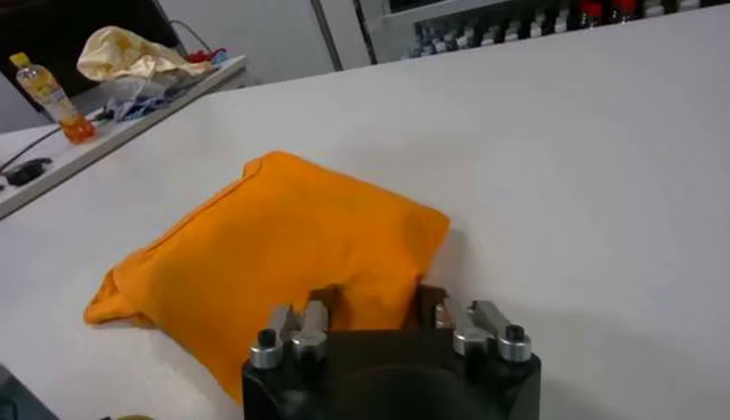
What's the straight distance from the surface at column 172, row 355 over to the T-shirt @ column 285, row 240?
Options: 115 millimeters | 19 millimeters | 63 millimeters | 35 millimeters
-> 115 millimeters
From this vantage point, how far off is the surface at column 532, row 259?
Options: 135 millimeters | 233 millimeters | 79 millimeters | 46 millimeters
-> 233 millimeters
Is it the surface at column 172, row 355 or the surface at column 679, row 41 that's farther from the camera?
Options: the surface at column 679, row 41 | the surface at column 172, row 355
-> the surface at column 679, row 41
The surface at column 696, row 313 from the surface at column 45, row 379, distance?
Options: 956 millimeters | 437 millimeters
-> 437 millimeters
